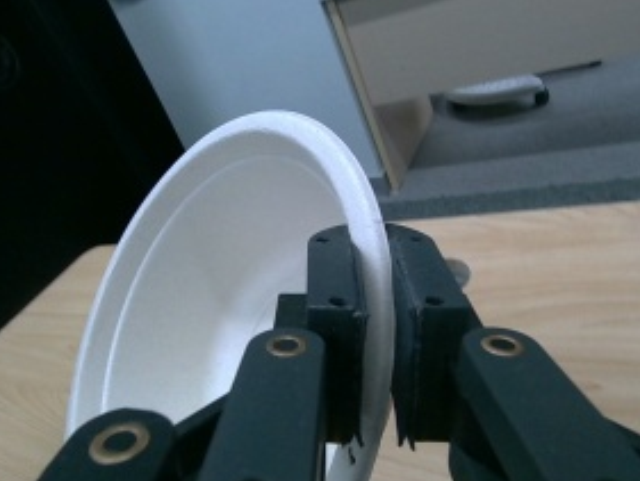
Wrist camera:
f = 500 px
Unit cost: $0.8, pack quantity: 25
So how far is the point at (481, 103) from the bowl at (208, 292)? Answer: 192.6 cm.
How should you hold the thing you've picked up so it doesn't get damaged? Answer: Grip the rim gently, without crushing it.
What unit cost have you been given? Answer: The unit cost I was given is $0.8.
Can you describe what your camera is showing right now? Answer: A dark gripper is pinching the rim of a white bowl tilted on its side above a light wooden table, with a grey floor in the background.
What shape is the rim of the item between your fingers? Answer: Round
